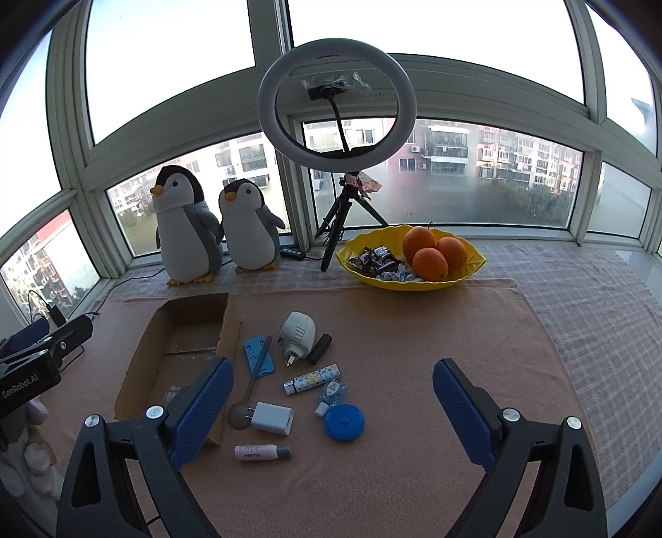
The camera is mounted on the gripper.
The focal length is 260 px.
(1) Of the two, the blue plastic card at (254, 355) and the yellow fruit bowl at (468, 271), which is closest to the camera?
Options: the blue plastic card | the yellow fruit bowl
Solution: the blue plastic card
(2) Which is nearest the camera out of the small pink-and-white bottle at (262, 452) and the patterned tube at (313, 379)?
Options: the small pink-and-white bottle | the patterned tube
Solution: the small pink-and-white bottle
(3) Estimate the camera's range to the peach cloth-covered table at (414, 331).
Options: 403 mm | 140 mm | 238 mm | 682 mm
Solution: 403 mm
(4) I need to know which of the blue round disc at (344, 421) and the grey spoon at (250, 387) is farther from the camera.
Options: the grey spoon | the blue round disc
Solution: the grey spoon
(5) How far is the blue plastic card at (254, 355) to the small pink-and-white bottle at (262, 452)?
Options: 333 mm | 169 mm | 86 mm
Solution: 169 mm
